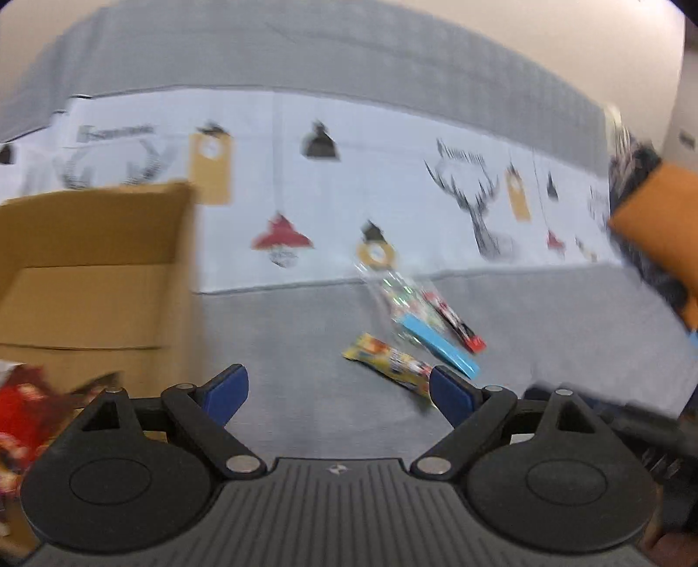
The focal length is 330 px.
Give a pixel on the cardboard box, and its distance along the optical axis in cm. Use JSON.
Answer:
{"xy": [96, 271], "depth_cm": 30.4}

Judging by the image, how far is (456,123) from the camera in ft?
1.82

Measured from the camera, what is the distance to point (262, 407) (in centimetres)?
26.8

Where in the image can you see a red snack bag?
[22, 410]

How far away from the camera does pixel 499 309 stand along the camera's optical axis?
43.8 centimetres

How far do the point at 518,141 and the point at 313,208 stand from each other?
0.53 m

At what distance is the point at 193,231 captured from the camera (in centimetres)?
24.1

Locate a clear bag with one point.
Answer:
[397, 297]

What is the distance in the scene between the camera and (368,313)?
38.4 cm

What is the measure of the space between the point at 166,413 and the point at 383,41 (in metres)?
0.65

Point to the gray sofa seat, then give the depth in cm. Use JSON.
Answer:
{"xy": [306, 340], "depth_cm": 33.8}

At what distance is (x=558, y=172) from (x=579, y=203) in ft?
0.39

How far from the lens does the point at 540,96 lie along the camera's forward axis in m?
0.61

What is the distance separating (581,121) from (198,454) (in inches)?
43.12

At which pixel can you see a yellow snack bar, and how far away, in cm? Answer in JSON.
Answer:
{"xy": [391, 364], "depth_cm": 30.9}

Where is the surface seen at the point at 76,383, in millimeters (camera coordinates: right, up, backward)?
(-233, -78, -206)

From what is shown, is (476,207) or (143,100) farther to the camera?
(476,207)

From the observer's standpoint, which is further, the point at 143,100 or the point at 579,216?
the point at 579,216

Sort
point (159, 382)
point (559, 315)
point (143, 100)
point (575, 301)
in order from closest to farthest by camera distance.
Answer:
point (159, 382), point (143, 100), point (559, 315), point (575, 301)

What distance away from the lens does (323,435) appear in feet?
0.84

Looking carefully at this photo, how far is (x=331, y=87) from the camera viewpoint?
0.46m

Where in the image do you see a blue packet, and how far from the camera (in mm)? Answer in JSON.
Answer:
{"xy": [439, 345], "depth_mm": 353}

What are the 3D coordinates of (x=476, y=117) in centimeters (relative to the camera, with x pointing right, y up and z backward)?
(27.8, 36.8, -56.8)
